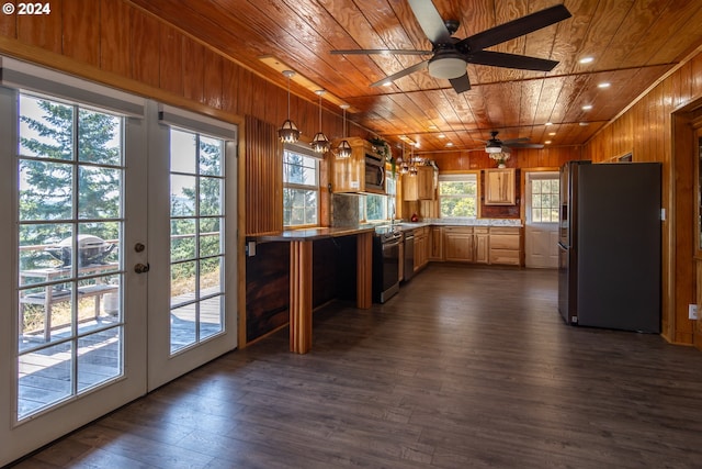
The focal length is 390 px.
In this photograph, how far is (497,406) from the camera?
238 centimetres

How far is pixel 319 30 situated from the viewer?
271 centimetres

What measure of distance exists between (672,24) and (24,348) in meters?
4.29

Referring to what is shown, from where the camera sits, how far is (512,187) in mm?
8055

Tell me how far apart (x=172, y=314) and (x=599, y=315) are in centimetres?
395

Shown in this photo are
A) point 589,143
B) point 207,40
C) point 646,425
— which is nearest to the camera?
point 646,425

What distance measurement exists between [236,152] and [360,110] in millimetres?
2085

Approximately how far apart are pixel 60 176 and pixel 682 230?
4.66 m

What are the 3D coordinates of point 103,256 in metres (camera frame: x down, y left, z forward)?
(0.13, 1.42, 2.26)

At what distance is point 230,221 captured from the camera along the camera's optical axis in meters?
3.23

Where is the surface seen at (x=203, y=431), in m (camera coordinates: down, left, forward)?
(1.06, 0.80, 2.12)

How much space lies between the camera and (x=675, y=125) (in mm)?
3471

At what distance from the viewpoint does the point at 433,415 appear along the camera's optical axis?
228 centimetres

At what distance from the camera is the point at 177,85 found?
2.68m

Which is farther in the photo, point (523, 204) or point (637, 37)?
point (523, 204)

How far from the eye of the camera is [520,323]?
4.14m

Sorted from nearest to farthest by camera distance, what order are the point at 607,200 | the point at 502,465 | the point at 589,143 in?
the point at 502,465, the point at 607,200, the point at 589,143

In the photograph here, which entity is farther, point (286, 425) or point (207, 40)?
point (207, 40)

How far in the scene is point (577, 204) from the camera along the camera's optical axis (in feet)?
13.0

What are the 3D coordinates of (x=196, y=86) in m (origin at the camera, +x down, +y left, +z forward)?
(-1.07, 1.11, 2.84)

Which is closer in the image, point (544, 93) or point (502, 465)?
point (502, 465)

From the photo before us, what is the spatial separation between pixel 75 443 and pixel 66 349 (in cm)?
47

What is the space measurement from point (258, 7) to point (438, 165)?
21.9ft
